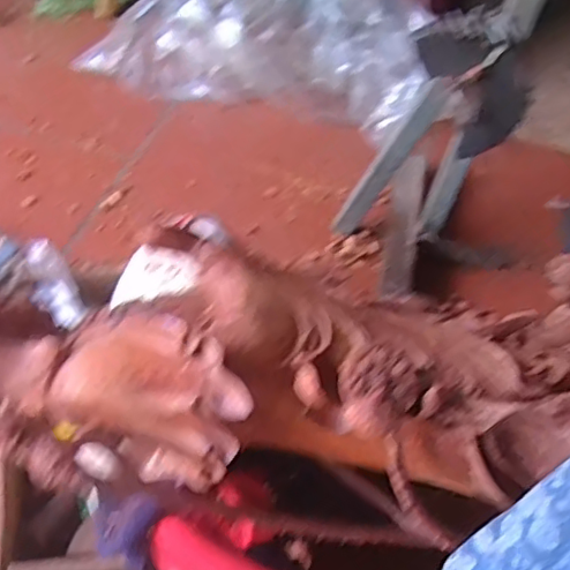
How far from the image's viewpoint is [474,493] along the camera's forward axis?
487mm

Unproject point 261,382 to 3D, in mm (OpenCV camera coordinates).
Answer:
(-15, 62, 425)

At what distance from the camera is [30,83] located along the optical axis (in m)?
1.049

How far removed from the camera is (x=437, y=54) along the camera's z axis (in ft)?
2.122

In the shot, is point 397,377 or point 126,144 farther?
point 126,144

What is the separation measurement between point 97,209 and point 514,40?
1.810ft

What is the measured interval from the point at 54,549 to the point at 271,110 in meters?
0.709

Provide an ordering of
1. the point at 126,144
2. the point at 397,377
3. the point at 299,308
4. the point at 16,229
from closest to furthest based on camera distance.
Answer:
the point at 397,377 → the point at 299,308 → the point at 16,229 → the point at 126,144

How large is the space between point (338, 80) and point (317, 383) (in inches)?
28.75

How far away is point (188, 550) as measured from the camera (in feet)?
1.519

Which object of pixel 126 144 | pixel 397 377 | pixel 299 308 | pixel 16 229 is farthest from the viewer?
pixel 126 144

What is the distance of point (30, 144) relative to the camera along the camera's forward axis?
38.02 inches

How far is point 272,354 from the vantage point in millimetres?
426

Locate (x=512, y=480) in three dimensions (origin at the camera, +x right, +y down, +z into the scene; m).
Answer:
(0.155, 0.133, 0.463)

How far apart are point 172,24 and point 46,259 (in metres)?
0.515

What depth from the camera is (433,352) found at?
1.541 feet

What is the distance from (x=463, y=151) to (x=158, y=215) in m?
0.397

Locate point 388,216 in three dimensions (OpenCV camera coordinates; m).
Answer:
(0.143, -0.095, 0.949)

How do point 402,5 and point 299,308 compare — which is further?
point 402,5

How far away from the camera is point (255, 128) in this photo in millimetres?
1025

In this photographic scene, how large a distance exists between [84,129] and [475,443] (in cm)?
77.7

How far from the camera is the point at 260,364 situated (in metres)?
0.421

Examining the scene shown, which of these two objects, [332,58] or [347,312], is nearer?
[347,312]
